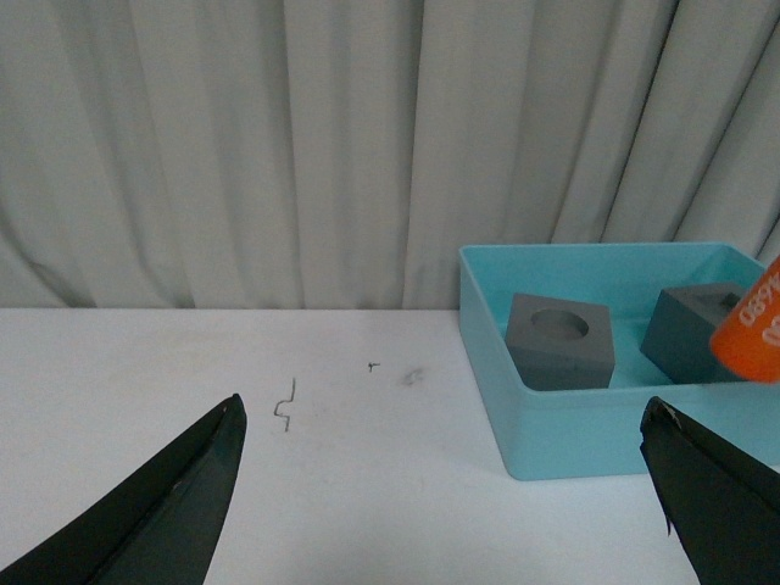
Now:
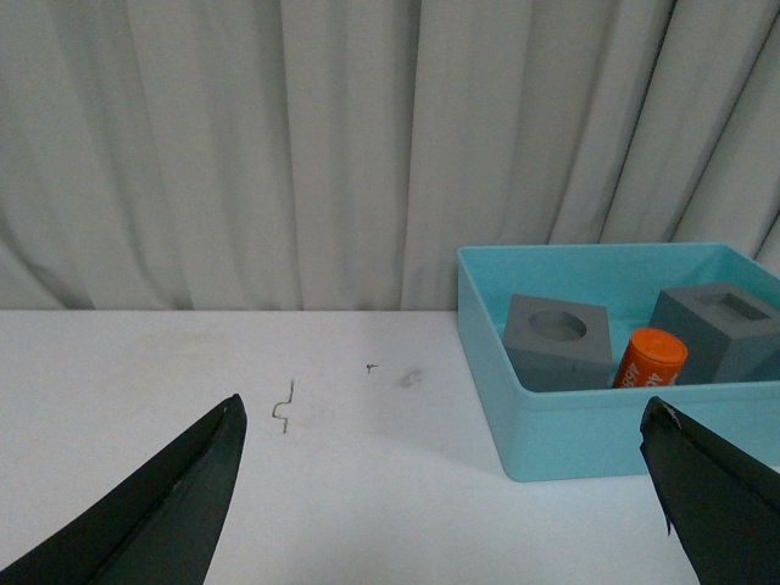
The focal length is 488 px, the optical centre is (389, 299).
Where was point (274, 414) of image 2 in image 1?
[276, 413]
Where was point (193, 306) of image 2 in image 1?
[194, 304]
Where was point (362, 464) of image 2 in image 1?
[364, 463]
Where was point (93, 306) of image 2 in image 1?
[94, 304]
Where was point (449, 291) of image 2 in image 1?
[451, 290]
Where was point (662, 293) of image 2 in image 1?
[663, 292]
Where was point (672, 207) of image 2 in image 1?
[674, 207]
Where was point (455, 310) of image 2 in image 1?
[457, 309]
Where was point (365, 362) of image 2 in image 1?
[366, 361]
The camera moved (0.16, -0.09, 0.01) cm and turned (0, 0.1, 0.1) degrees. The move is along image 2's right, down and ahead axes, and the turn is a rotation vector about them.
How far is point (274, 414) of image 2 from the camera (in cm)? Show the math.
In image 1: (276, 413)
Lens distortion: small
With the camera's turn undone = (276, 413) rotated by (0, -0.1, -0.1) degrees = (275, 413)
Disparity in x = 275 - 274 = 1 px, too small to triangulate
Depth ≈ 45.8 cm
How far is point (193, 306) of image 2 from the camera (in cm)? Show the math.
In image 1: (194, 304)
Lens distortion: small
With the camera's turn undone = (194, 304) rotated by (0, -0.1, -0.1) degrees = (193, 304)
Disparity in y = 304 - 306 = -2 px, too small to triangulate
Depth ≈ 60.0 cm
